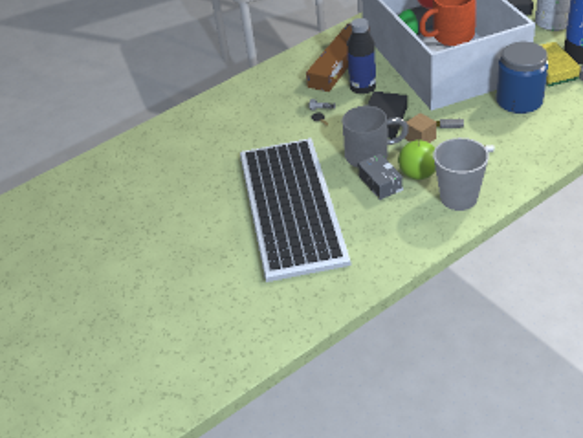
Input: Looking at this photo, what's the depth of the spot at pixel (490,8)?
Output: It's 1.54 m away.
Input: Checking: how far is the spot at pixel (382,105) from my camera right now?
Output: About 1.46 m from the camera.
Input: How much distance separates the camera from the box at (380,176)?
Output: Roughly 1.32 m from the viewpoint.
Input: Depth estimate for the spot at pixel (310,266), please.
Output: The depth is 1.22 m.
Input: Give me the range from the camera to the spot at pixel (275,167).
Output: It's roughly 1.38 m from the lens.
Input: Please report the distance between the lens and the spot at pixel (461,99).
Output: Roughly 1.48 m.
